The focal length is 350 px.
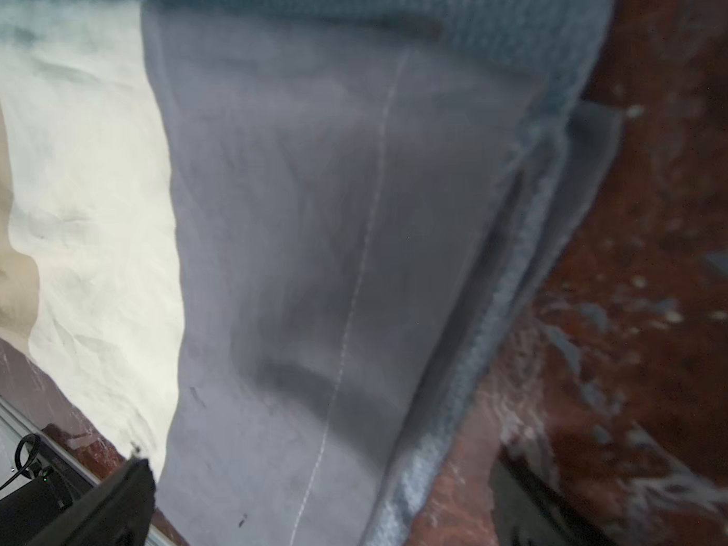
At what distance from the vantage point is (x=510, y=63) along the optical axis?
70 mm

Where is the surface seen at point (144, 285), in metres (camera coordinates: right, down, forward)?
(-0.087, 0.005, 0.128)

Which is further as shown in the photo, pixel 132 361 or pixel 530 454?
pixel 132 361

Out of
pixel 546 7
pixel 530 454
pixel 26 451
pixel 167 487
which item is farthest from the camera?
pixel 26 451

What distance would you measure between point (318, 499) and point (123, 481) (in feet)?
0.242

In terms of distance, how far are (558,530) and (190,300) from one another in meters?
0.116

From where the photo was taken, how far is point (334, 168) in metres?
0.083

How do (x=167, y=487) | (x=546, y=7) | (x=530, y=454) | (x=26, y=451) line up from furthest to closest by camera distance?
(x=26, y=451), (x=167, y=487), (x=530, y=454), (x=546, y=7)

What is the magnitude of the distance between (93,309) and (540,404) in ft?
0.617

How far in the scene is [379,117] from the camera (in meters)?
0.075

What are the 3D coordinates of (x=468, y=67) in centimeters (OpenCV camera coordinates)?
(1.9, -3.6, 6.9)

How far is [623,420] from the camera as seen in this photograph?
82 mm

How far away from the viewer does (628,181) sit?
2.80 inches

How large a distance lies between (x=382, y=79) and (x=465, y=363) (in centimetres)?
6.6

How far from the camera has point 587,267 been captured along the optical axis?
78 mm

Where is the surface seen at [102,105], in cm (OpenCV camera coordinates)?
(-8.7, -5.2, 10.7)

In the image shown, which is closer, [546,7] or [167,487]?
[546,7]

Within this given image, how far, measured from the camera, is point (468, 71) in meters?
0.069

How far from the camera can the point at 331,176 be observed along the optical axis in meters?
0.084

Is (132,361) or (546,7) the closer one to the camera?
(546,7)

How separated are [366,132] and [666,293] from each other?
65 millimetres

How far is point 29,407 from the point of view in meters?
0.383

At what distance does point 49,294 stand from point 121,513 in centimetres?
17.1
